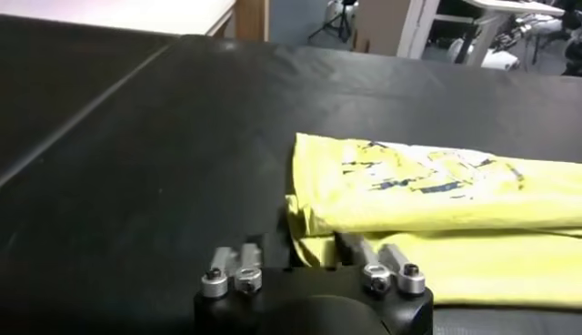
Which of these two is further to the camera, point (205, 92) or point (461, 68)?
point (461, 68)

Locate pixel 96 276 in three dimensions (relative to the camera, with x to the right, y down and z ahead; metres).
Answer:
(-0.138, 0.076, 0.209)

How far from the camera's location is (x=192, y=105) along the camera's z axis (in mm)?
384

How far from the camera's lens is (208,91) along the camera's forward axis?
413 millimetres

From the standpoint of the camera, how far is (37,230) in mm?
229

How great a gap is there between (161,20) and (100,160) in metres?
0.444

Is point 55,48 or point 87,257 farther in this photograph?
point 55,48

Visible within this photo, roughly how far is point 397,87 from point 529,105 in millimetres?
220

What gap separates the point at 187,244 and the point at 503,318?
0.242 meters

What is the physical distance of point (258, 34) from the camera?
1111 mm

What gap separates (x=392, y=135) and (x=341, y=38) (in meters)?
2.890

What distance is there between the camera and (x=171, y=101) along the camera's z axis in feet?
1.259

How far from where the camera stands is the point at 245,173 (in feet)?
0.988

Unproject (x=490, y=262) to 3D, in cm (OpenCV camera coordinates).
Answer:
(16.2, 7.7, 24.2)

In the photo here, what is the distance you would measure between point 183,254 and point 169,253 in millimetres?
10

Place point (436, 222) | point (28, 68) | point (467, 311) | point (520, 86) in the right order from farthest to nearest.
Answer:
point (520, 86)
point (28, 68)
point (436, 222)
point (467, 311)

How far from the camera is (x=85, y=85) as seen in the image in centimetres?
39.1

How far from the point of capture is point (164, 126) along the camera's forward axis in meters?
0.343

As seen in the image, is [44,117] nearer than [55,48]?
Yes

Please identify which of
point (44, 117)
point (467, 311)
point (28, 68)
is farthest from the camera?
point (28, 68)

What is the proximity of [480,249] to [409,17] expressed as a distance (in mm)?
1140

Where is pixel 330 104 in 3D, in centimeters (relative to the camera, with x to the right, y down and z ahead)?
(5.4, -9.0, 42.0)

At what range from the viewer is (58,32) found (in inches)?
19.87
